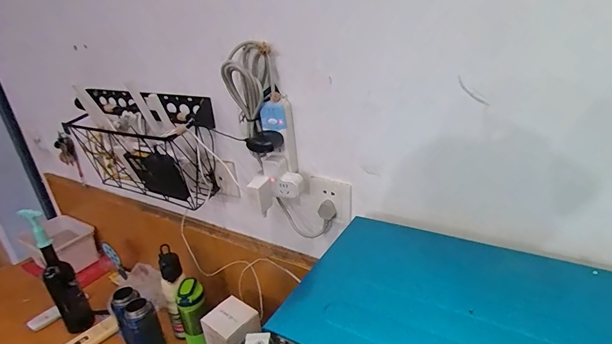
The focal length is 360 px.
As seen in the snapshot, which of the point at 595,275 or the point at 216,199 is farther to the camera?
the point at 216,199

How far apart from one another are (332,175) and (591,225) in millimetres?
380

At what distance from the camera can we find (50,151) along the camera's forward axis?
3.958 feet

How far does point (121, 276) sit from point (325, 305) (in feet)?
3.307

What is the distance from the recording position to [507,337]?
0.368 metres

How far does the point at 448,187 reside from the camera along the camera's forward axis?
21.29 inches

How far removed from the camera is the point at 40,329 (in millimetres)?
1032

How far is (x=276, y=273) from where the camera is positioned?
854 mm

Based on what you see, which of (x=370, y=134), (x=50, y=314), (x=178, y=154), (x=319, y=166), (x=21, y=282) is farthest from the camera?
(x=21, y=282)

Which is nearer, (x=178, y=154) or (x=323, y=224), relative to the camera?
(x=323, y=224)

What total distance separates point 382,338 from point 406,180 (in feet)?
0.878

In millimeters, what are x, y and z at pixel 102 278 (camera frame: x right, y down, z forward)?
(-693, 362, 1211)

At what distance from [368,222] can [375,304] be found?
162 millimetres

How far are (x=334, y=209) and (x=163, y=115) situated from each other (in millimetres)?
471

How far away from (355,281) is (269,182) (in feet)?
0.860

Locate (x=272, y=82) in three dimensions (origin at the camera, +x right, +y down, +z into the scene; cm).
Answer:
(-5.8, -15.7, 62.5)

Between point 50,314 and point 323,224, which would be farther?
point 50,314

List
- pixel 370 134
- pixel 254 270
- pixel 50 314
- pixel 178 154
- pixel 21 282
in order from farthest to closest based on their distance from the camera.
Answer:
pixel 21 282, pixel 50 314, pixel 254 270, pixel 178 154, pixel 370 134

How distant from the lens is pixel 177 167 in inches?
29.59

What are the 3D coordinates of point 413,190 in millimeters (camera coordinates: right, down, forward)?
(173, 30, 574)

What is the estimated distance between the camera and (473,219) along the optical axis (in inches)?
20.93

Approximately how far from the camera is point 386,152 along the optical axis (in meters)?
0.589

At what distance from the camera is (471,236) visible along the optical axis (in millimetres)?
539
